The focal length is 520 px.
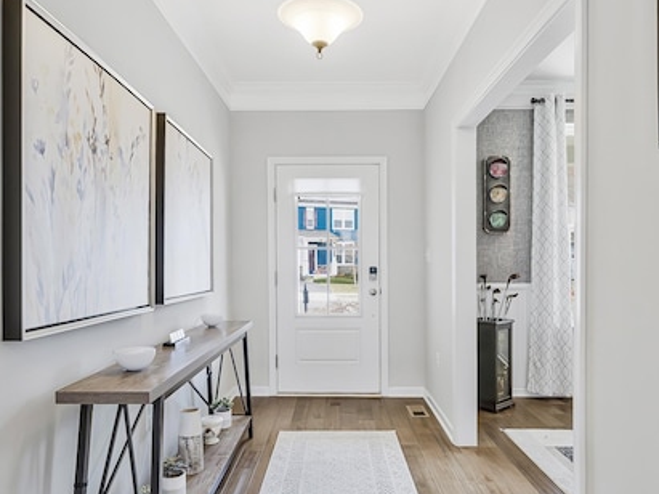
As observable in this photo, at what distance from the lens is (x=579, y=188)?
1.63 m

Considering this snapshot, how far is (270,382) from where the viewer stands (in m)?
4.58

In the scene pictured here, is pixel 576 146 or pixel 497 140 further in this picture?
pixel 497 140

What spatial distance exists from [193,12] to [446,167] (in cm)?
192

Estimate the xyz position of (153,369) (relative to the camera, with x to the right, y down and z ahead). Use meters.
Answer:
(-0.67, 0.46, 1.95)

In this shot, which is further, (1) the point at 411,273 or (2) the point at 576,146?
(1) the point at 411,273

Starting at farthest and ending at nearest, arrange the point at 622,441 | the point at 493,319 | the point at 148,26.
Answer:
1. the point at 493,319
2. the point at 148,26
3. the point at 622,441

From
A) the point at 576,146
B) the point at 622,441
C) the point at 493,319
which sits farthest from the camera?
the point at 493,319

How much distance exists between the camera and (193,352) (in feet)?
7.67

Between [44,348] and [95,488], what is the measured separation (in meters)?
0.69

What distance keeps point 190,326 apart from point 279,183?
1798 millimetres

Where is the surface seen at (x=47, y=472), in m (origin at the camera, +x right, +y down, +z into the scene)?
(-0.88, 0.70, 1.60)

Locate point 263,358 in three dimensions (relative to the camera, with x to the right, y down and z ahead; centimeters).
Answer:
(-58, 99, 458)

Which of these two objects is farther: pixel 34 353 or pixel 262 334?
pixel 262 334

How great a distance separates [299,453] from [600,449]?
2.08m

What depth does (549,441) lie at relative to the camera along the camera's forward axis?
3.41m

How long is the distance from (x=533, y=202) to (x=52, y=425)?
399cm

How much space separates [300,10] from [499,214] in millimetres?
2772

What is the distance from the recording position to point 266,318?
180 inches

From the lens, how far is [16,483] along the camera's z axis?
1448mm

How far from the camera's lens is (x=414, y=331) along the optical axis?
4.55 metres

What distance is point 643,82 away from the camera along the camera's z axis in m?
1.31

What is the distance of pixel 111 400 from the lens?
159 cm
